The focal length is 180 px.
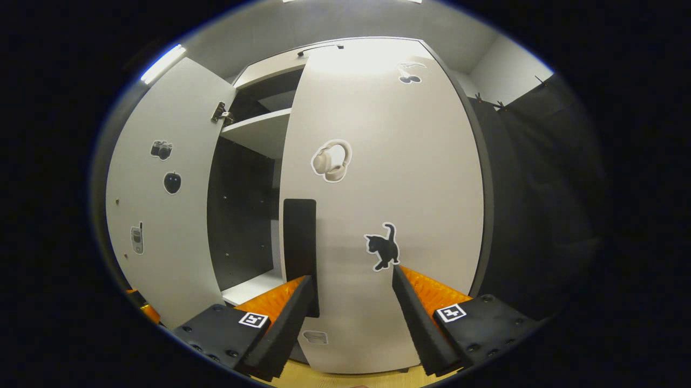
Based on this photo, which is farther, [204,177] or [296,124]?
[204,177]

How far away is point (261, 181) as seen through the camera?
1.542 ft

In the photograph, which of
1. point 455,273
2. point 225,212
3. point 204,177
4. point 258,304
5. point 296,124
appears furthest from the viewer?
point 225,212

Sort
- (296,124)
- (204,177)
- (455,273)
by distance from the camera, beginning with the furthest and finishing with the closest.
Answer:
(204,177)
(296,124)
(455,273)

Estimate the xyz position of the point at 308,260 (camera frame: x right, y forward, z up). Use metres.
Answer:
(-0.039, 0.163, -0.073)

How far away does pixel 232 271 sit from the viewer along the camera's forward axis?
32.7cm

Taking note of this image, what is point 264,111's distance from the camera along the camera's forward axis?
408mm

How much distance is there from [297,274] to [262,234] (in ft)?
1.236

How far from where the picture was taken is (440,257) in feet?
0.541

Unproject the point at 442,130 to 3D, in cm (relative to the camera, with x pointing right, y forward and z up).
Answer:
(12.0, 17.6, 9.6)

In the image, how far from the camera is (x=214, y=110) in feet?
0.774

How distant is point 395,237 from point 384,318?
0.419 feet

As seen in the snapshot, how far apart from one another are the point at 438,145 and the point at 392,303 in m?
0.225

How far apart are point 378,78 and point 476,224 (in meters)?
0.267

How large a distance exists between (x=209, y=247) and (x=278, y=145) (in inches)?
12.56

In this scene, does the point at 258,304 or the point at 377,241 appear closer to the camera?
the point at 258,304

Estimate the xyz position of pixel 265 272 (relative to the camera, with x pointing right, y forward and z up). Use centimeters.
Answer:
(-26.2, 46.6, -27.3)

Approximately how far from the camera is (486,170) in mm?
162

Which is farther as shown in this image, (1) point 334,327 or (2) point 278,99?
(2) point 278,99

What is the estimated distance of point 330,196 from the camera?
19.2 centimetres

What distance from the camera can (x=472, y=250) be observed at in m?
0.158

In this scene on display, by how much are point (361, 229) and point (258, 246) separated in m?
0.408

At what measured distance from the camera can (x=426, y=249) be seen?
0.169 meters
